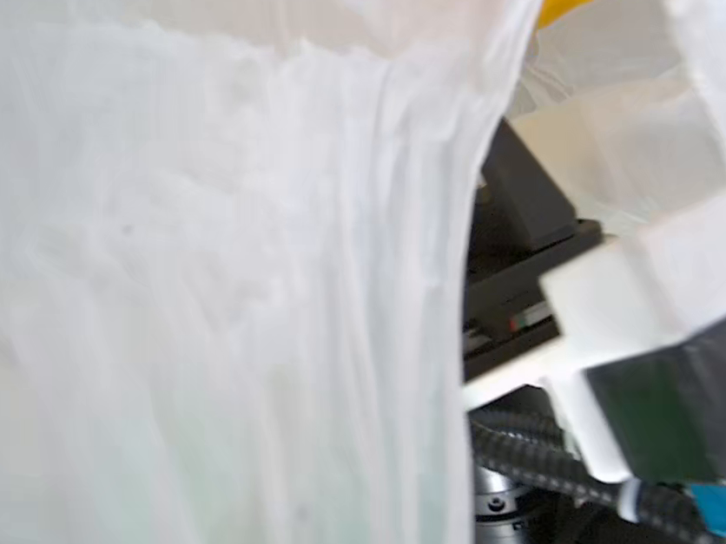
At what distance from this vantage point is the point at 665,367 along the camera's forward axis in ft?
0.341

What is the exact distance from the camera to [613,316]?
11.0 cm

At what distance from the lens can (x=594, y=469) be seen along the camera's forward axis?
0.409 ft

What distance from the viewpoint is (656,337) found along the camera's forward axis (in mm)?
105

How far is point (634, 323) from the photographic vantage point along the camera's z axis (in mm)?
107

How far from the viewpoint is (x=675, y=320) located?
103 mm
